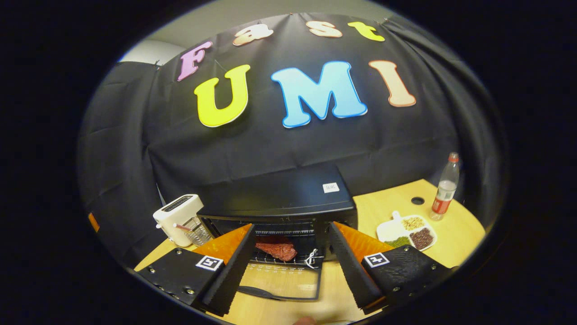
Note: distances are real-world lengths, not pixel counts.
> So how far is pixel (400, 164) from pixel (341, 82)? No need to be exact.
~19 in
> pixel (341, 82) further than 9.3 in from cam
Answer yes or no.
yes
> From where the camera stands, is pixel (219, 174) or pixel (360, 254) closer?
pixel (360, 254)
